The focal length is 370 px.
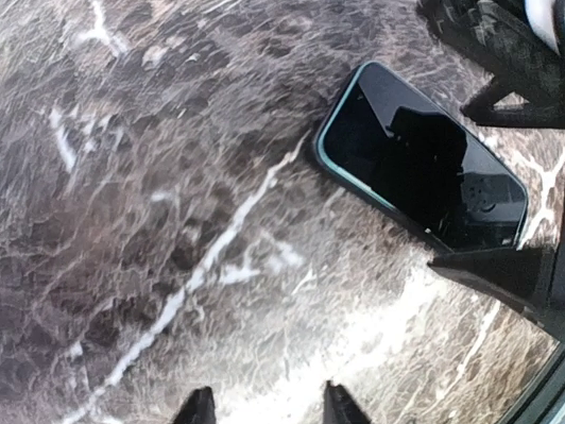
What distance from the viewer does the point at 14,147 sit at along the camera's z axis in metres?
0.165

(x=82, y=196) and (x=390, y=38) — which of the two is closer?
(x=82, y=196)

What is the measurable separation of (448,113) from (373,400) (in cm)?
18.4

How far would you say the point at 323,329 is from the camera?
0.613 feet

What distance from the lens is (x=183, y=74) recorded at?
7.40 inches

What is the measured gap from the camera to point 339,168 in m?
0.180

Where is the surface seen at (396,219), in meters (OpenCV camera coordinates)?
(0.061, 0.004, 0.189)

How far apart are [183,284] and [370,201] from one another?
104mm

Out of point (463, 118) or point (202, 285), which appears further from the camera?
point (463, 118)

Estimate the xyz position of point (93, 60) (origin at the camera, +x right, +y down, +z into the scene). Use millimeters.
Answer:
(-108, -88, 179)

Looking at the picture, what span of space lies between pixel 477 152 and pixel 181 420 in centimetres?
21.0

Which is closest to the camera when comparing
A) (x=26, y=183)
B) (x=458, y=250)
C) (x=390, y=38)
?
(x=26, y=183)

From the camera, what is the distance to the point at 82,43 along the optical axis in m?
0.178

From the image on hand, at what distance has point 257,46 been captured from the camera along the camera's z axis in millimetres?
198

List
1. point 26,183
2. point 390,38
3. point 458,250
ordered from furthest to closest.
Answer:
point 390,38, point 458,250, point 26,183

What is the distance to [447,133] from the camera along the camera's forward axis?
0.649 ft

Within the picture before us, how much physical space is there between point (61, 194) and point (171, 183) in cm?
6.2

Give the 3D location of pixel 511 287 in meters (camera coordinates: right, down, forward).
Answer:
(0.081, 0.026, 0.109)

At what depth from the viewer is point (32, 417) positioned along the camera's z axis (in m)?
0.149

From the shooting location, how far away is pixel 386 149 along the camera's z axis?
0.187 m

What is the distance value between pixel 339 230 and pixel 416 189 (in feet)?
0.158

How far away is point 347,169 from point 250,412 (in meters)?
0.138

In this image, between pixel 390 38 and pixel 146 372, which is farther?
pixel 390 38
